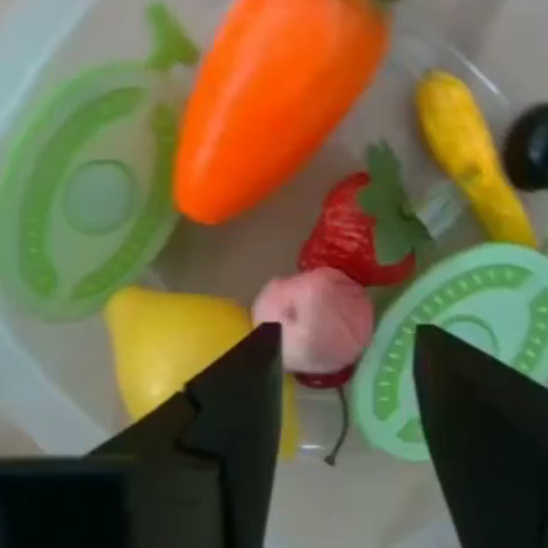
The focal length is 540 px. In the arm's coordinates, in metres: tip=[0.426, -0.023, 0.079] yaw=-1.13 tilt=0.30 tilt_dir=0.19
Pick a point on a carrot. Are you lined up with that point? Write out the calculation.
Carrot: pixel (300, 42)
Going straight down, the gripper lands at: (324, 308)
Error right in the picture ≈ -0.007 m
Error up in the picture ≈ 0.070 m
Picture right, in the arm's axes = (cos(yaw), sin(yaw)) = (cos(-1.13), sin(-1.13)) = (0.427, -0.904)
Picture up, in the arm's axes = (-sin(yaw), cos(yaw)) = (0.904, 0.427)
Move = error right × picture right + error up × picture up = -0.007 × (0.427, -0.904) + 0.070 × (0.904, 0.427) = (0.060, 0.036) m
Target = tip + move = (0.426, -0.023) + (0.060, 0.036) = (0.486, 0.013) m
Distance to move = √(0.060² + 0.036²) = 0.070 m
Lined up (within 0.02 m)? 0.070 ≥ 0.02, so no
